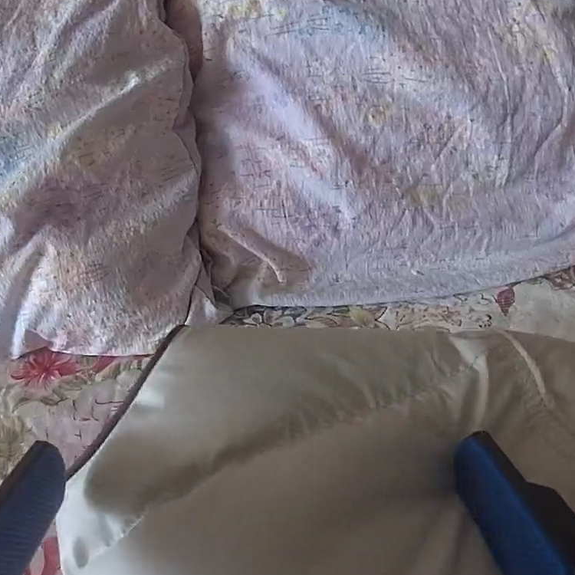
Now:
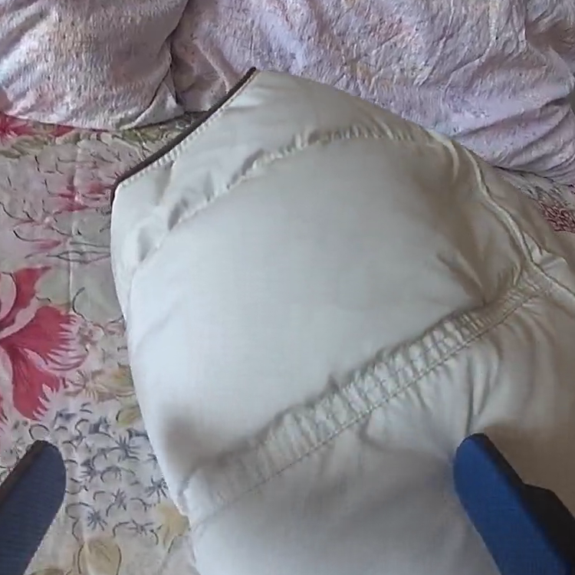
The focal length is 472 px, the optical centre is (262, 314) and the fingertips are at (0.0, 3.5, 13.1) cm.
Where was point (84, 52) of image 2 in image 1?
[93, 282]
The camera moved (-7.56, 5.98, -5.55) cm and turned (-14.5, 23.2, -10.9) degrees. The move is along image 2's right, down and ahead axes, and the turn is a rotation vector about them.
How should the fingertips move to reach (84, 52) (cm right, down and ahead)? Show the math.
In image 1: (93, 282)
Lens distortion: too large to triangulate
Estimated depth ≈ 25.7 cm
Right of the camera ≈ -11.6 cm
Down from the camera ≈ -17.1 cm
Offset = (right, down, depth) - fingertips = (-11.6, -17.1, 25.7) - (0.0, 3.5, 13.1) = (-11.6, -20.6, 12.6) cm
Between the fingers? no
